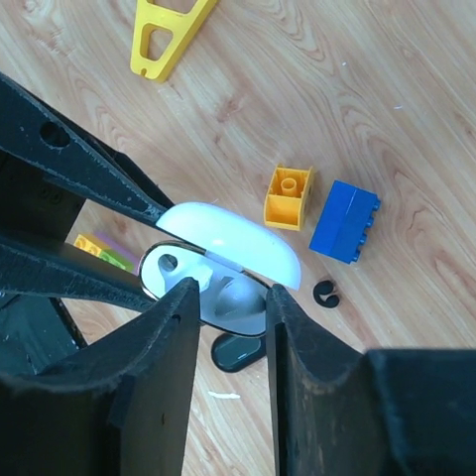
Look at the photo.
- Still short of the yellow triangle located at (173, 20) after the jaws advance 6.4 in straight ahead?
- yes
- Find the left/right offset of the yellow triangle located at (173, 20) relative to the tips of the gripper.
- left: 7.1 cm
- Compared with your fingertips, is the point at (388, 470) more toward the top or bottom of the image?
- bottom
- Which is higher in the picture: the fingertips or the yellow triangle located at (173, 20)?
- the yellow triangle located at (173, 20)
